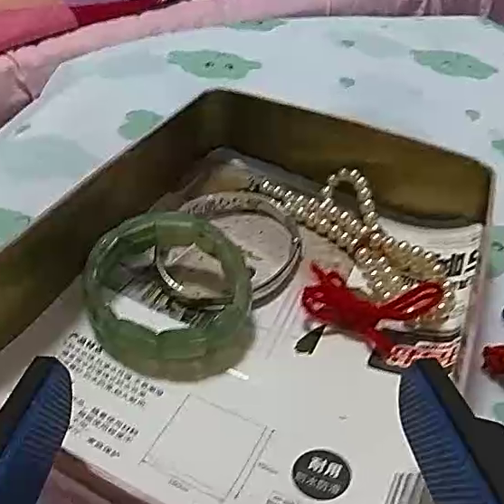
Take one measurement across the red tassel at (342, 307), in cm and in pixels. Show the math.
Physical size: about 4.4 cm
Endpoints: (301, 301), (414, 319)
Size in the image = sqrt((414 - 301)^2 + (319 - 301)^2) = 114 px
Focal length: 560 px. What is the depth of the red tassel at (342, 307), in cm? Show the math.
Distance from the camera = focal length * physical size / size in the image = 560 * 4.4 / 114 = 21.6 cm
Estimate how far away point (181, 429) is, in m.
0.174
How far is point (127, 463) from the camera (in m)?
0.160
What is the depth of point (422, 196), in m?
0.259
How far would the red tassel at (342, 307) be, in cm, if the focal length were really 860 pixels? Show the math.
Distance from the camera = focal length * physical size / size in the image = 860 * 4.4 / 114 = 33.2 cm
